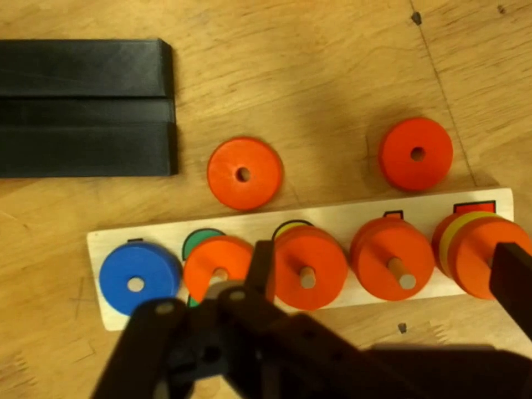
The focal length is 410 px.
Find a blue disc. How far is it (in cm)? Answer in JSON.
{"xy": [136, 265], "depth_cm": 19.5}
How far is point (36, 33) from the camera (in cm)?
19.8
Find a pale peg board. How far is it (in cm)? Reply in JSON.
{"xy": [336, 216], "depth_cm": 20.5}
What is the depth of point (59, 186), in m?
0.210
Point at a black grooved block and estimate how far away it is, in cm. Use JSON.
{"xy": [64, 71], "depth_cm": 18.7}
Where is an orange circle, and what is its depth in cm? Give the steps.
Location: (382, 244)
Opposite edges: (357, 232), (424, 286)
Size in pixels = √((424 - 357)² + (286 - 232)²) = 86 px
Actual size ≈ 4.0 cm
Depth = focal length · actual size / size in pixels = 410 · 4.0 / 86 = 19.1 cm
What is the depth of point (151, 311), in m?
0.105
